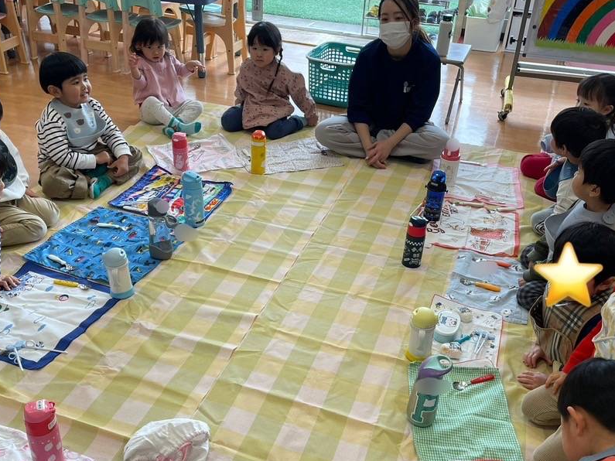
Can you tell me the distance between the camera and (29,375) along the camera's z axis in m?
2.03

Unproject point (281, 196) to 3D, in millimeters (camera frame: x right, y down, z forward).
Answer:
(-129, -171, 3138)

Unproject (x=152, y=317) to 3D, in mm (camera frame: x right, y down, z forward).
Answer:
(-578, 324, 2301)

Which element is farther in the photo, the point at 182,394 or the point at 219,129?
the point at 219,129

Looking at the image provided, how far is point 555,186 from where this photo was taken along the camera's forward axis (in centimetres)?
313

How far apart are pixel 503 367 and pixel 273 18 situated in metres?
5.22

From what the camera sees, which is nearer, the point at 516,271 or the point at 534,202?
the point at 516,271

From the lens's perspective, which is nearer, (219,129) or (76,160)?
(76,160)

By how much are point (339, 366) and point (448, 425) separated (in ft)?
1.37

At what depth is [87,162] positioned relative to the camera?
3030mm

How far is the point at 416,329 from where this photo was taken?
208 centimetres

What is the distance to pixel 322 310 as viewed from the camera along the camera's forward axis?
2.38m

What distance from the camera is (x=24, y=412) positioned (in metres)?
1.71

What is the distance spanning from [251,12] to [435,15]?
6.11 feet

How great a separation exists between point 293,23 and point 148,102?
311 cm

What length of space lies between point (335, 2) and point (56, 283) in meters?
4.89

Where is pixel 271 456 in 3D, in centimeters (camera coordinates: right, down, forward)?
(-11, 66, 180)

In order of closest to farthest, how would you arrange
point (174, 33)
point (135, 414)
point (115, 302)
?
point (135, 414)
point (115, 302)
point (174, 33)

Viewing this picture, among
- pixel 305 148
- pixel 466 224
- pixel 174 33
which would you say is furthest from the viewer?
pixel 174 33

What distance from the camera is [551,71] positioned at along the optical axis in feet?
14.6

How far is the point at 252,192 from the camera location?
3159 mm

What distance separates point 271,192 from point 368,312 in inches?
40.3

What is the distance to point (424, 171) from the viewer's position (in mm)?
3450
